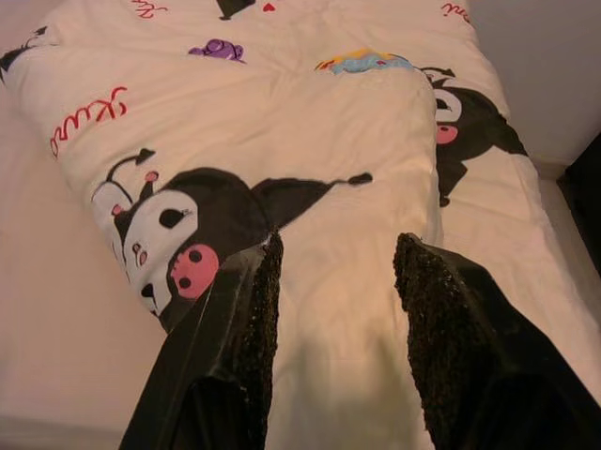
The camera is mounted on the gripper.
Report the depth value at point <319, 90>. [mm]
355 mm

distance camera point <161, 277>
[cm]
28.2 cm

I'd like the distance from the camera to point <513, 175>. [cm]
40.1 cm

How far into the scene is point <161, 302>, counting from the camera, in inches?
11.2 in

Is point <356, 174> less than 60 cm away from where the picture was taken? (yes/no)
Yes

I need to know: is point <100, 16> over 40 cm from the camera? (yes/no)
Yes

